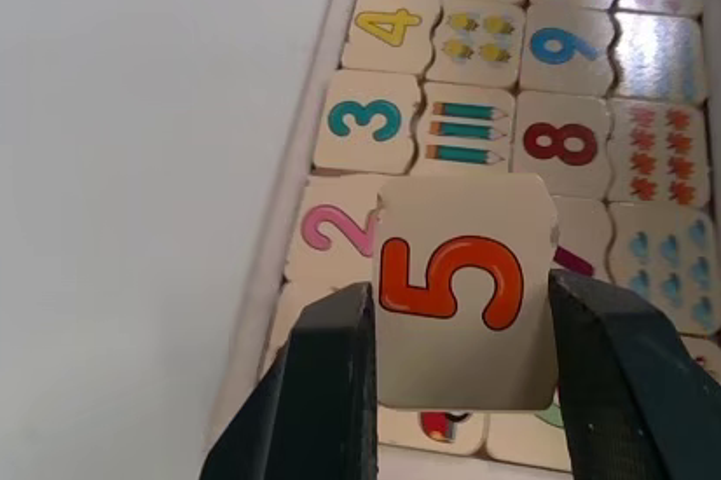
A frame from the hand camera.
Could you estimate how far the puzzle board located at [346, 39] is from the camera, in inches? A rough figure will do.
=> around 9 in
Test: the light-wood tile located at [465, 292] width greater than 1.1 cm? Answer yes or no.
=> yes
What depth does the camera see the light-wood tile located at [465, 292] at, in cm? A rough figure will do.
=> around 10 cm
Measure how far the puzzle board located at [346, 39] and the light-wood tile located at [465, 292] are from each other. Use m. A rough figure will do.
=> around 0.16 m
